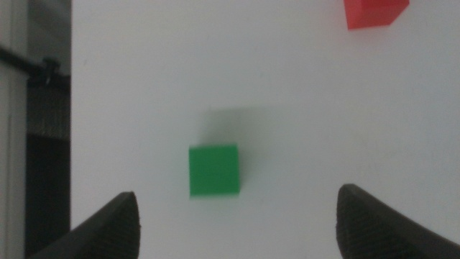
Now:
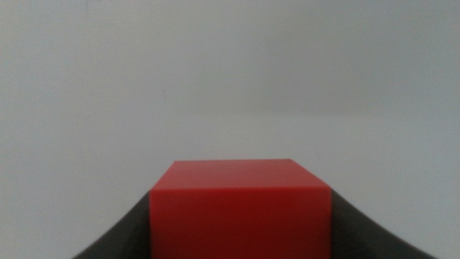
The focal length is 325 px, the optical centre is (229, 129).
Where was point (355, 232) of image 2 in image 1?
on the gripper
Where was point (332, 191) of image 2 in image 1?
on the gripper
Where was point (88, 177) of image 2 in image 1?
[307, 42]
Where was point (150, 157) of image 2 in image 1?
[338, 28]
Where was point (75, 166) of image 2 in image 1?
[299, 37]
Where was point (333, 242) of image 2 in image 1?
on the gripper
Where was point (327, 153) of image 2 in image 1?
[437, 15]
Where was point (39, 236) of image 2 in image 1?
[284, 74]
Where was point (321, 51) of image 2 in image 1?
out of view
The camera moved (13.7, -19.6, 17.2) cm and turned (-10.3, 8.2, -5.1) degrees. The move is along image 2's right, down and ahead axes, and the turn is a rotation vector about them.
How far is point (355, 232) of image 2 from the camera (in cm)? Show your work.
Match in image 1: it moves with the camera, so can't triangulate
Depth ≈ 8.4 cm
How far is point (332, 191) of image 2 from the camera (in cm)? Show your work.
Match in image 1: it moves with the camera, so can't triangulate
Depth ≈ 11.0 cm
